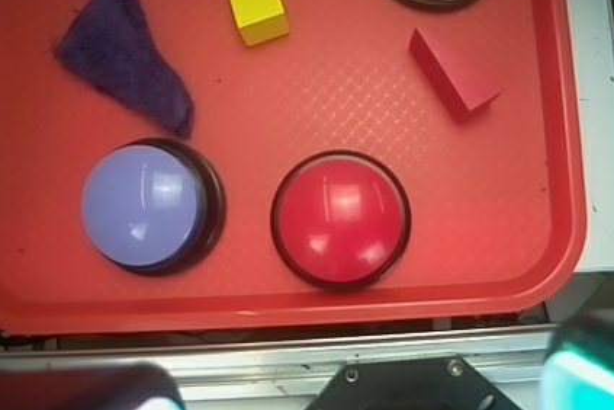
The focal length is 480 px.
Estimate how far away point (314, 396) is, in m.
0.300
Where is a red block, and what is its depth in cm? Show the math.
Pixel: (453, 73)
Endpoints: (424, 31), (481, 108)
Span in the image = √((481 - 424)² + (108 - 31)²) = 96 px
True span ≈ 6.0 cm
Distance from the camera = focal length × true span / span in the image = 480 × 6.0 / 96 = 30.0 cm
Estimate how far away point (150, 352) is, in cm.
30.1
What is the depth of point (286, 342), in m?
0.301
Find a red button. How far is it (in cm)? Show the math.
Pixel: (340, 215)
Endpoints: (272, 220), (410, 220)
Span in the image = 410 - 272 = 138 px
True span ≈ 8.5 cm
Distance from the camera = focal length × true span / span in the image = 480 × 8.5 / 138 = 29.6 cm
